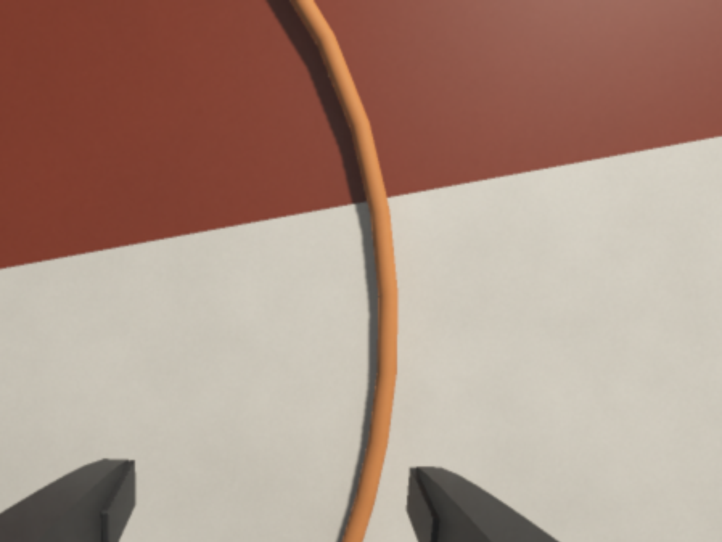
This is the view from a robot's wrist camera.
Question: Would pixel [389, 106] remain out ahead of the end effector after it moves 13 cm forward? (yes/no)
Answer: No.

Question: Give the two-axis move, ignoring depth, that centers the gripper on pixel [451, 287]. (in centimeters)
Answer: Right by 5.4 cm, up by 3.9 cm.

Question: Range to pixel [705, 353] (centimeters)?
Answer: 15.8 cm.

